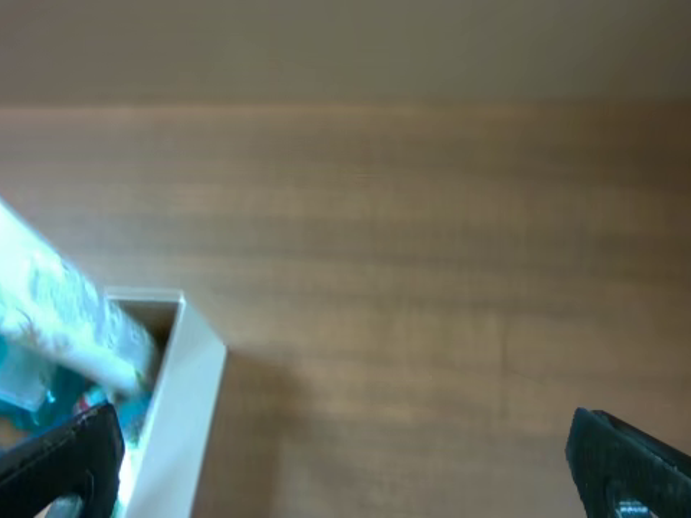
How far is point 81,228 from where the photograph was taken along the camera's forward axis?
0.515 m

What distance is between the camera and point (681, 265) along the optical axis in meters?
0.427

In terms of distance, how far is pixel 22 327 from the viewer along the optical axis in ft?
0.830

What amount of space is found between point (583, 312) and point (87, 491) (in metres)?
0.417

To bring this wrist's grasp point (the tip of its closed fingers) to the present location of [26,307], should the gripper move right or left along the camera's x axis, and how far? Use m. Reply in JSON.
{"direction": "left", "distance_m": 0.174}

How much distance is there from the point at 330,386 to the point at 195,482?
12.6cm

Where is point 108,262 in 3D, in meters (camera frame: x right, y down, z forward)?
(-0.244, 0.004, 0.485)

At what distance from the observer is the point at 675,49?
0.485 meters

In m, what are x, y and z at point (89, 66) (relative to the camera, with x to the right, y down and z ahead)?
(-0.313, -0.236, 0.576)

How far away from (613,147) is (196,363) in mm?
487

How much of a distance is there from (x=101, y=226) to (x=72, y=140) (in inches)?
6.40

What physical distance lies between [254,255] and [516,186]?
0.285m

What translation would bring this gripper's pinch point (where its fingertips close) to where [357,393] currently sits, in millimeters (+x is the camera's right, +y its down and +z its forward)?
(8, 78, 295)

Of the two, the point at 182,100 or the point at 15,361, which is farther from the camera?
the point at 182,100

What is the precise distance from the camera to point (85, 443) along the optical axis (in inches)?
3.25

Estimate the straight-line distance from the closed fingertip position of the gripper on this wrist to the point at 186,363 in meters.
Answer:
0.270

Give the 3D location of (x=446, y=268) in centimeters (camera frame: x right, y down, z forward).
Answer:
(9.8, 0.9, 44.7)

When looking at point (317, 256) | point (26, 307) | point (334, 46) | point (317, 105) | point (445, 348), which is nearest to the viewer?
point (26, 307)

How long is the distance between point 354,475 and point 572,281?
0.853ft

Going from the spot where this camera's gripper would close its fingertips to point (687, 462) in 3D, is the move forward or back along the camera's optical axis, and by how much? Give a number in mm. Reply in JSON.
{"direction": "back", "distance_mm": 28}

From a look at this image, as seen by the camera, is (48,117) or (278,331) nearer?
(278,331)

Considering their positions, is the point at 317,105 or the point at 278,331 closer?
the point at 278,331

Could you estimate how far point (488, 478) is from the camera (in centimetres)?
34.6

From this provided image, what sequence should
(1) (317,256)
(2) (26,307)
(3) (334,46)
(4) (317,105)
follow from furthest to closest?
(4) (317,105)
(3) (334,46)
(1) (317,256)
(2) (26,307)

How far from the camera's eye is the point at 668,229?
17.65 inches

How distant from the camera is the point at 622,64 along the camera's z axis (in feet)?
1.658

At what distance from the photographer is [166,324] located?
368 mm
